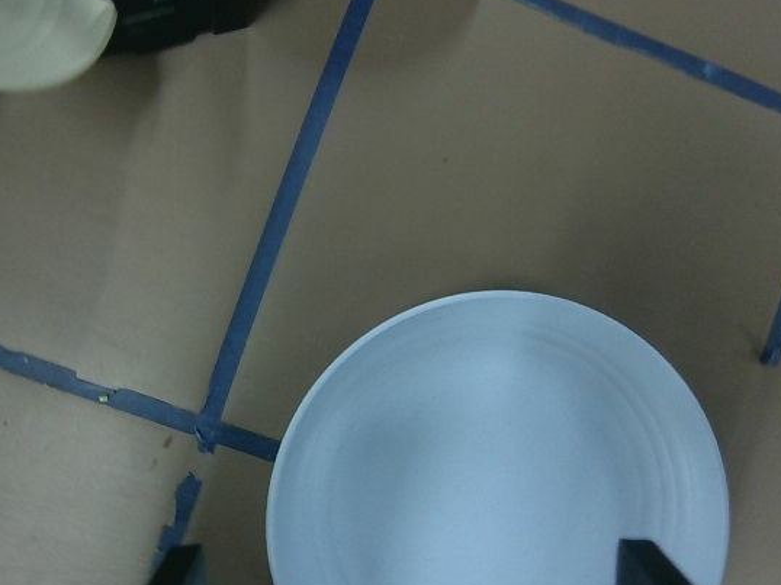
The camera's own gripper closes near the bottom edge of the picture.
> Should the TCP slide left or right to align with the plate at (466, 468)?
right
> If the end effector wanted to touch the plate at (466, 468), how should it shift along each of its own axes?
right 1.6 inches, down 1.1 inches, forward 6.0 inches
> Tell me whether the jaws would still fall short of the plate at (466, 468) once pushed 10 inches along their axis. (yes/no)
no
